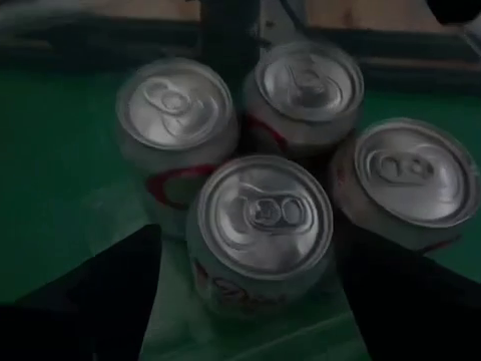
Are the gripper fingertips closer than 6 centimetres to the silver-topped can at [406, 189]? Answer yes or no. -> no
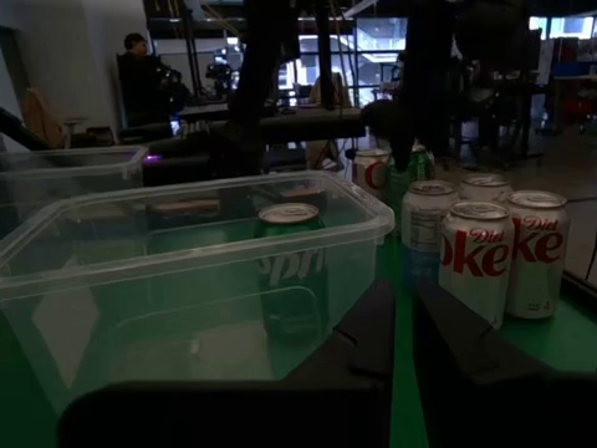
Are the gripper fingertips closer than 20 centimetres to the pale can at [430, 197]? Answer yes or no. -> no
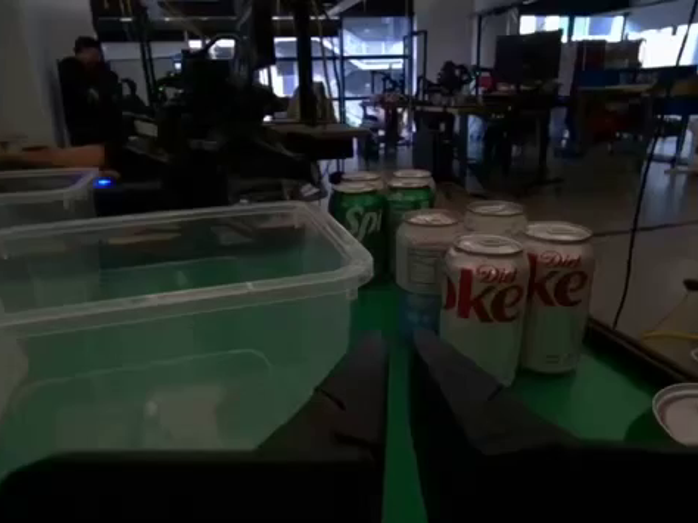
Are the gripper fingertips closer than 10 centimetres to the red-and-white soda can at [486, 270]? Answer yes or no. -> no
